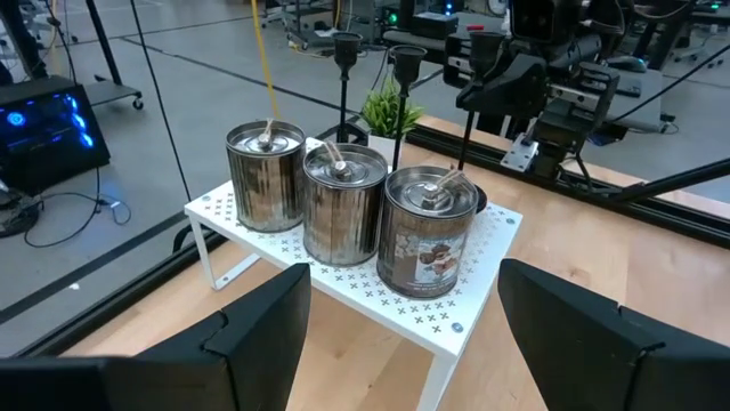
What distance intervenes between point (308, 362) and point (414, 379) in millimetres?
118

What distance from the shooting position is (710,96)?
144.59 inches

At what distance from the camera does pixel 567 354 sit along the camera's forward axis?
7.5 centimetres

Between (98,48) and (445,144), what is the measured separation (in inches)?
160.42

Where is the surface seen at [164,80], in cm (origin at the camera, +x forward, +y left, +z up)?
(330.7, 183.2, 116.4)

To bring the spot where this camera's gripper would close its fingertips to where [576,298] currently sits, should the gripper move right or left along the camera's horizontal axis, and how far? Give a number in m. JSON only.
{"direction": "right", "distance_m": 0.034}

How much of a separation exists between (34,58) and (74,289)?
1.853 m

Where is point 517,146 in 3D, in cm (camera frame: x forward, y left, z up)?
(81.5, -33.1, 13.9)

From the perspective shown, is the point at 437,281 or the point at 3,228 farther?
the point at 3,228

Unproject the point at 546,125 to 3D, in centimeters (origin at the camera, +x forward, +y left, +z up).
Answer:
(69.6, -33.9, 16.0)

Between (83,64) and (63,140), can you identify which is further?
(83,64)

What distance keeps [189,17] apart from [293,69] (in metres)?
2.519

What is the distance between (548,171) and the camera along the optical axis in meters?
0.732

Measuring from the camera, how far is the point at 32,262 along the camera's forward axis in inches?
61.44

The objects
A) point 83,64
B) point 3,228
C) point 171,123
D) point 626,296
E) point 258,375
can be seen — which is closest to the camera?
point 258,375

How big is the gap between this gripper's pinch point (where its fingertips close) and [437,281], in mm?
198

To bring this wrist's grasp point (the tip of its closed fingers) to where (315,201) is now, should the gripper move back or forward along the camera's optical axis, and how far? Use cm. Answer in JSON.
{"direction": "forward", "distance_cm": 20.0}

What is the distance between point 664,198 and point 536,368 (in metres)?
0.838

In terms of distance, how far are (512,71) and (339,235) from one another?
0.715 feet

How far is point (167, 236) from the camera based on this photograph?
1.730 meters

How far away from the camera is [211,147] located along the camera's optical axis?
2.402m

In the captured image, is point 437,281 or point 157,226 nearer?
point 437,281

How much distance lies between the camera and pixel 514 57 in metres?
0.349

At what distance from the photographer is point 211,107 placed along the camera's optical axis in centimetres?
290.9

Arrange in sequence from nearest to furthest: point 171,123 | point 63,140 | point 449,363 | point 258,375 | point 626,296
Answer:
point 258,375, point 449,363, point 626,296, point 63,140, point 171,123

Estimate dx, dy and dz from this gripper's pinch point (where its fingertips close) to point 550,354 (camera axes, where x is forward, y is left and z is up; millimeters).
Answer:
(-29, -30, -13)

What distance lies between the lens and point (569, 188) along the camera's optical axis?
716mm
